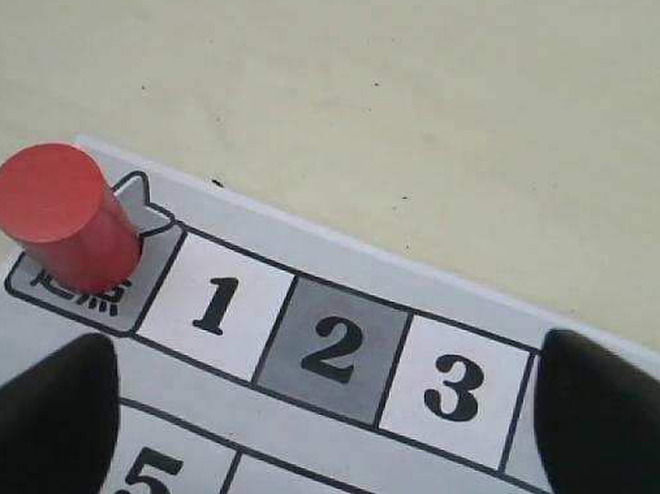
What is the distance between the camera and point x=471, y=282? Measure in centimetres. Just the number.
25.1

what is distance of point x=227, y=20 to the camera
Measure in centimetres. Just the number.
28.5

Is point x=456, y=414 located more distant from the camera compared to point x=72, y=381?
Yes.

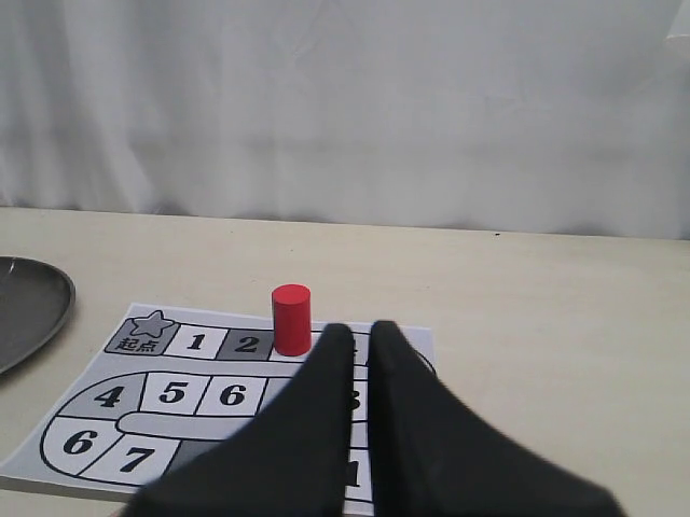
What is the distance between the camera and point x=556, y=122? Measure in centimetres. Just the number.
64.6

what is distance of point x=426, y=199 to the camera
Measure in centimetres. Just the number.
70.7

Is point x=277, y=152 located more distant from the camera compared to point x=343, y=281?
Yes.

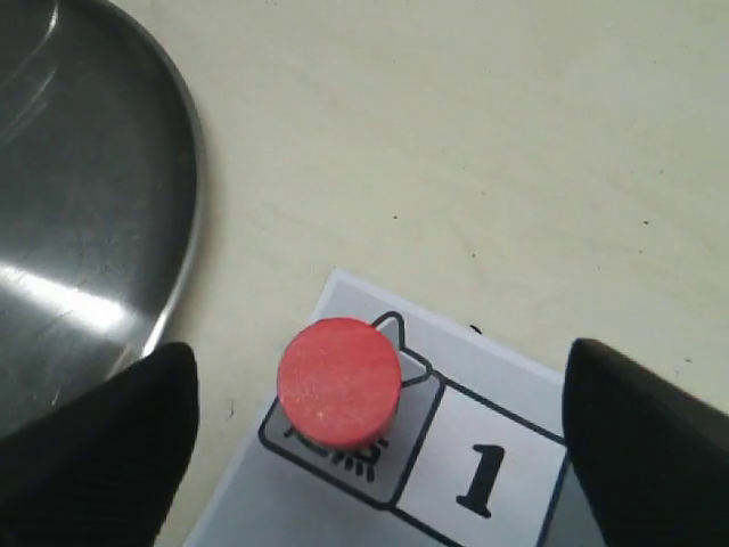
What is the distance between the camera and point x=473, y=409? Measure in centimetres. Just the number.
20.0

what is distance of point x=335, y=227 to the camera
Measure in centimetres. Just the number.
22.9

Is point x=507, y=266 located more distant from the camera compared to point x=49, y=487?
Yes.

